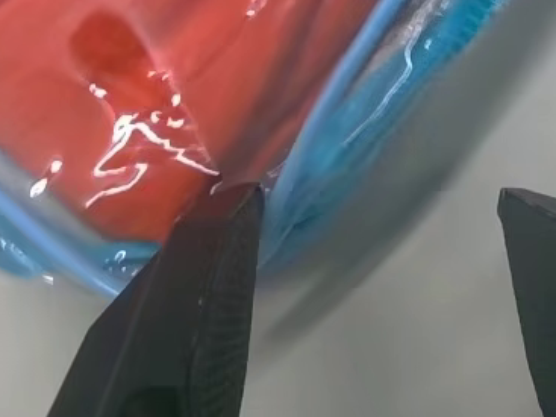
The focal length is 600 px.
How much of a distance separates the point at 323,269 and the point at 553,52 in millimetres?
72

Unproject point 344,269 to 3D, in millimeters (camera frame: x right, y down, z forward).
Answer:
(16, 14, 138)

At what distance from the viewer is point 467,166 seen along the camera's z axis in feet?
0.43

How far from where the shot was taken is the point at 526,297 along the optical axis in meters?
0.09

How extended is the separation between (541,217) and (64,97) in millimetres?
82

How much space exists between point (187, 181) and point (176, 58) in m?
0.02

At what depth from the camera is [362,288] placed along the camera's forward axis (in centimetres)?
13.6

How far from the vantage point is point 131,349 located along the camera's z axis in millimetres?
65

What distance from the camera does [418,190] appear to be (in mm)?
133

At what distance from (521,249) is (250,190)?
43 mm

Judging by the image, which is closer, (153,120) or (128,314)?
(128,314)

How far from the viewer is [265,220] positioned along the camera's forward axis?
0.318 ft

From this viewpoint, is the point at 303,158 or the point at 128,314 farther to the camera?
the point at 303,158

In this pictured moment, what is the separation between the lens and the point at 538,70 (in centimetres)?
12.7

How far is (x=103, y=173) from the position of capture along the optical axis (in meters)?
0.10

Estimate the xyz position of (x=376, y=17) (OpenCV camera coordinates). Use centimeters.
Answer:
(1.6, -3.1, 9.5)

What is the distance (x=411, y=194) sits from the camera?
0.13 metres

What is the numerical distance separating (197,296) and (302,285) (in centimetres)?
7.5

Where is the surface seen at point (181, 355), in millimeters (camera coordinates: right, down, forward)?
(-10, 15, 63)
